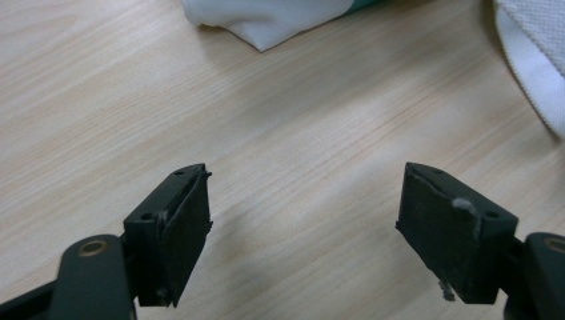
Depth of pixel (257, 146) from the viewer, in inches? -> Roughly 5.2in
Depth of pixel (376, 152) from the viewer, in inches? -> Roughly 5.1in
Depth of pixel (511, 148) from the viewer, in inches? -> Roughly 5.0in
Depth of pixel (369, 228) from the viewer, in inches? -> Roughly 4.6in
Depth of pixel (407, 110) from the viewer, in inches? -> Roughly 5.4in
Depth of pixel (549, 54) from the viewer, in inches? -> Roughly 3.3in
